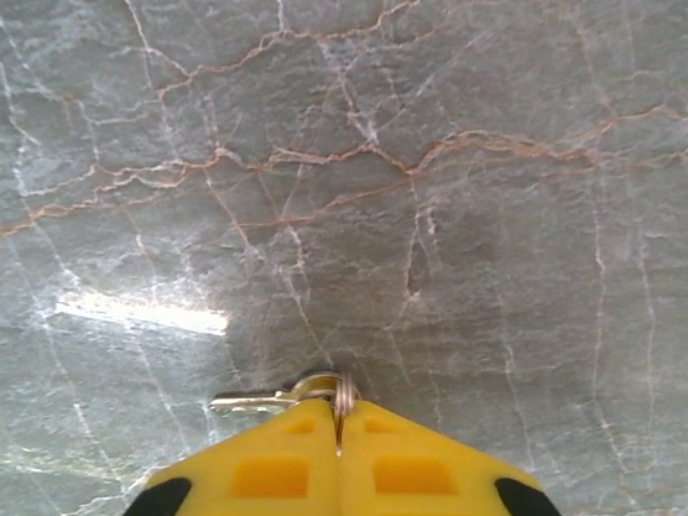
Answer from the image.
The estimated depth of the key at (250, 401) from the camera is 3.9 inches.
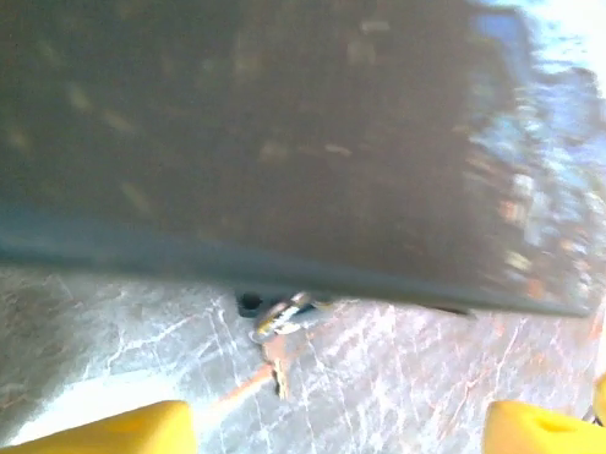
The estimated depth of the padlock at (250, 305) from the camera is 5.3 inches.
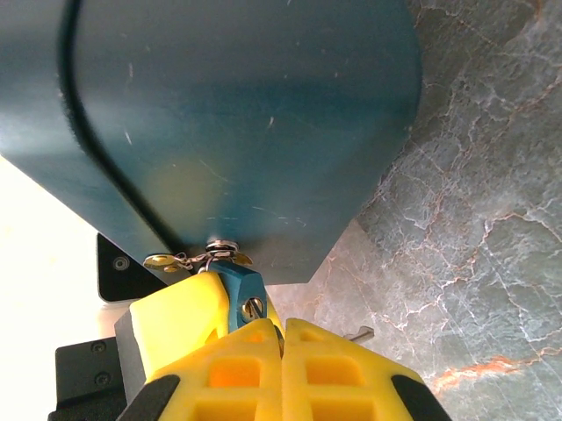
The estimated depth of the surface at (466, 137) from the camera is 4.5 inches.
